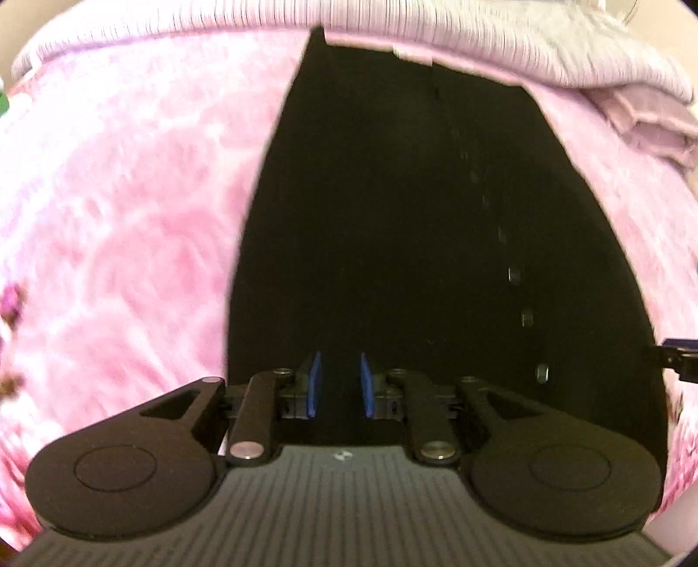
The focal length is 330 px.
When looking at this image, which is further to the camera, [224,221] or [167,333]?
[224,221]

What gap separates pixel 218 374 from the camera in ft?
0.561

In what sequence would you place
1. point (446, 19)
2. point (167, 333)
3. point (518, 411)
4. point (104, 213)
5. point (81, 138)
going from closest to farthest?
point (518, 411) < point (167, 333) < point (104, 213) < point (81, 138) < point (446, 19)

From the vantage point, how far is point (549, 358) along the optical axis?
186mm

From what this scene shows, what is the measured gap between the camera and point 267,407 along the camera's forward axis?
7.7cm

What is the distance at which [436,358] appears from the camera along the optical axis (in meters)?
0.180

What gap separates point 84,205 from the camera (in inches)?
8.82

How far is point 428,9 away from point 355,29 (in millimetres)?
145

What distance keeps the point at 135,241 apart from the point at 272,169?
0.423 ft

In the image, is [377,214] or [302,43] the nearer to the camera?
[377,214]

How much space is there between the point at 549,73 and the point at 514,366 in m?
0.633

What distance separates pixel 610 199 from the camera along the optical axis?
33.9 centimetres

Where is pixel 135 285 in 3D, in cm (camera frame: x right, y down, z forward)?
(-14.4, 0.4, 19.2)

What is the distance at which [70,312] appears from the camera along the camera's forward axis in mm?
171

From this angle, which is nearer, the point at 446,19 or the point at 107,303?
the point at 107,303

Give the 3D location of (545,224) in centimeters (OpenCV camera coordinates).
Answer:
(18.9, -5.2, 25.9)

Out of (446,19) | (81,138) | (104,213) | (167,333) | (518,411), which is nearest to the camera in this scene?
(518,411)

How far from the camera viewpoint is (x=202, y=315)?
0.620ft

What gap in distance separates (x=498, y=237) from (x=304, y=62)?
0.353 meters

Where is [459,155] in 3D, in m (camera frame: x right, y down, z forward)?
(0.114, -0.122, 0.290)

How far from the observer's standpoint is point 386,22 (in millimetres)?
455

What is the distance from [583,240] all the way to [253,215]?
0.313 metres

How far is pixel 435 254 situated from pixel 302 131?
17.6cm
